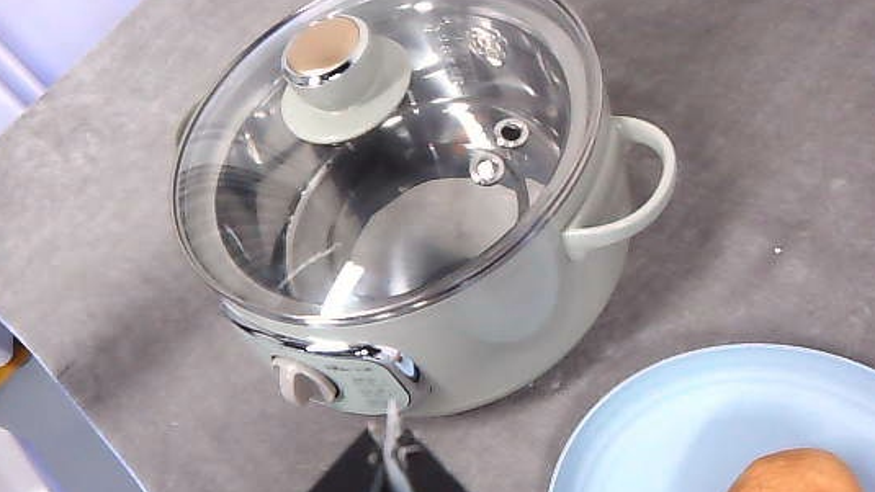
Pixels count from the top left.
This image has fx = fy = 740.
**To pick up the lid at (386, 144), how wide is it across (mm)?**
234 mm.

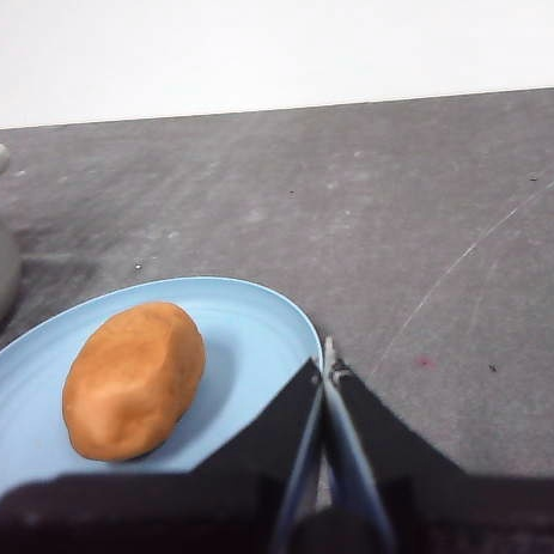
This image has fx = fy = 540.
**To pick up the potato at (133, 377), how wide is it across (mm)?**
58 mm.

